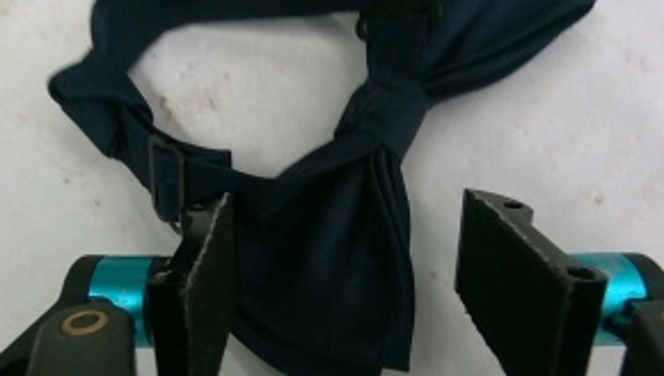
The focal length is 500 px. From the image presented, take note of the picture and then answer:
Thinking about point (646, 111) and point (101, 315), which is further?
point (646, 111)

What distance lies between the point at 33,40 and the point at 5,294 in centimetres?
7.5

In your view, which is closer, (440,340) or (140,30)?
(440,340)

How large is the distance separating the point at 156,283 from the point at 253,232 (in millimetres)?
32

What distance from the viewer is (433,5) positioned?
0.117m

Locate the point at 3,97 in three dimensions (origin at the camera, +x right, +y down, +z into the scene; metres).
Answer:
(-0.096, -0.026, 0.139)

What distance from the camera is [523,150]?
0.407ft

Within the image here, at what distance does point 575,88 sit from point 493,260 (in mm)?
66

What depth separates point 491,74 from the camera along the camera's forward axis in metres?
0.122

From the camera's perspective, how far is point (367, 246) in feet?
0.307

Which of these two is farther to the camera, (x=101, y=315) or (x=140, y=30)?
(x=140, y=30)

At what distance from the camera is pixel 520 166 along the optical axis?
0.404 ft

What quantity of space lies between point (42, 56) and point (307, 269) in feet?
0.357

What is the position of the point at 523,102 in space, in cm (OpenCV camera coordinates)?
(4.7, -2.1, 12.7)

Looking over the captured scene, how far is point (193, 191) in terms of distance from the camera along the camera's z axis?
0.096 metres

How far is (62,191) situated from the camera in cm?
13.0

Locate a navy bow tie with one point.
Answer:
(385,108)

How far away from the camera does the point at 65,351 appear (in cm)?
5.6
